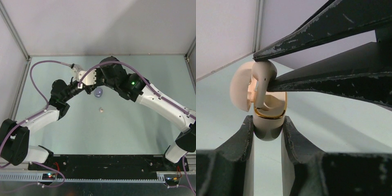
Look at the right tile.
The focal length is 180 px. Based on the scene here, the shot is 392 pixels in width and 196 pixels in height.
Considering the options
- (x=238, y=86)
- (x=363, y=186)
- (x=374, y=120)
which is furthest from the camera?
(x=374, y=120)

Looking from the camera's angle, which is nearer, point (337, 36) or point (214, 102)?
point (337, 36)

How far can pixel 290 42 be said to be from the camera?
0.089 meters

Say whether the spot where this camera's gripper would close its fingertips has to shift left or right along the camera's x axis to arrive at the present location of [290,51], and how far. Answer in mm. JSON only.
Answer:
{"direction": "right", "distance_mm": 18}

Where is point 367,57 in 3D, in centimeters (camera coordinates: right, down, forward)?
(3.5, -2.0, 8.8)

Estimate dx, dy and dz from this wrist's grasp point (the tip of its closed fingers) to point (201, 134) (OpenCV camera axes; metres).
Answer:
(-0.221, 0.075, 0.283)

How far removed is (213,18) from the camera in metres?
0.571

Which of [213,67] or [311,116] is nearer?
[311,116]

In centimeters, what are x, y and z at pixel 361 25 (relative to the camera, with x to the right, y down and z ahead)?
(2.5, -2.7, 6.8)

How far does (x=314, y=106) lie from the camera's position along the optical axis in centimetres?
62.7

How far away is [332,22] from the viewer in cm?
7.4

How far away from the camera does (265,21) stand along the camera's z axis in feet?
2.651

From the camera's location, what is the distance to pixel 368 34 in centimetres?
67.3

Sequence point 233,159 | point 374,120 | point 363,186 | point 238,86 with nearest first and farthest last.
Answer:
1. point 363,186
2. point 233,159
3. point 238,86
4. point 374,120

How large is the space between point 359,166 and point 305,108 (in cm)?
57.3

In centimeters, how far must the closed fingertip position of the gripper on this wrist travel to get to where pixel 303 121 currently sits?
41.4

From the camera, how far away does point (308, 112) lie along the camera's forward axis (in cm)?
59.3

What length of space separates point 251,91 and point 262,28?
78.9 cm

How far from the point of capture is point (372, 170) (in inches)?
1.38

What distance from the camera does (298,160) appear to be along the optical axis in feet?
0.209

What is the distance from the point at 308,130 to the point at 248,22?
54.1 centimetres

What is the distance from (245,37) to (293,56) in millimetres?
236

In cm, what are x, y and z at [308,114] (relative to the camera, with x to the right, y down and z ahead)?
(4.7, 5.4, 58.7)

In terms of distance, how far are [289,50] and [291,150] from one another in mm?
50

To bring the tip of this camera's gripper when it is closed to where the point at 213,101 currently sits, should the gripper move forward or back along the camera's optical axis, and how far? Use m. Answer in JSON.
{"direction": "forward", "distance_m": 0.383}

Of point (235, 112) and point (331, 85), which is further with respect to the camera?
point (235, 112)

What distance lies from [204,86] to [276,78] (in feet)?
1.815
